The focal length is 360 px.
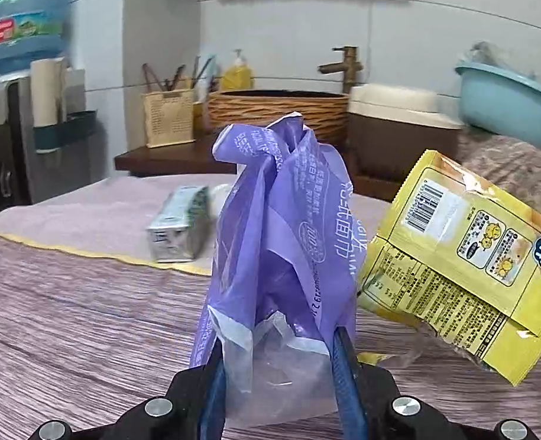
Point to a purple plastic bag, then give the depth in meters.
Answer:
[282,235], 0.106 meters

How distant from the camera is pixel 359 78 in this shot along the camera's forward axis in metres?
1.051

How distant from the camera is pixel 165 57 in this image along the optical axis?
39.67 inches

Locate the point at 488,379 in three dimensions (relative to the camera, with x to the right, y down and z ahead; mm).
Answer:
(171, 123, 229)

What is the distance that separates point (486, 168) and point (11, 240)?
818 mm

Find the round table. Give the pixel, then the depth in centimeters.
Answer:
(16, 335), 26.0 centimeters

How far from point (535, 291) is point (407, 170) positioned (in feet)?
1.767

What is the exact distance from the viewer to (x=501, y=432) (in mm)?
56

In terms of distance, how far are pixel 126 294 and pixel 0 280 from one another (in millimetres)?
176

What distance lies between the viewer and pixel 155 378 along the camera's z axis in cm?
23.7

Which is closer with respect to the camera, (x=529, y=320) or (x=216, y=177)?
(x=529, y=320)

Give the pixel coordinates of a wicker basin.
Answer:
(277, 113)

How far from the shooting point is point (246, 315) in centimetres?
9.3

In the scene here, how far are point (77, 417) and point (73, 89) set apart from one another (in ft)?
3.115

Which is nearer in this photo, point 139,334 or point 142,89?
point 139,334

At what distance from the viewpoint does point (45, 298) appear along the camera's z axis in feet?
1.024

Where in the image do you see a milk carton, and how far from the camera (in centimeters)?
(179,229), 36.5 centimeters

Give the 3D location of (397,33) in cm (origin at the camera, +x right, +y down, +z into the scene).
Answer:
(37.8, -57.9, 96.1)

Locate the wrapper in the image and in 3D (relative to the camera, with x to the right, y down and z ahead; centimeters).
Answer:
(466, 264), at (10.5, 2.3, 17.4)

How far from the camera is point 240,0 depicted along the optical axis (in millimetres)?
1068

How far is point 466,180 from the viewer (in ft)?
0.591
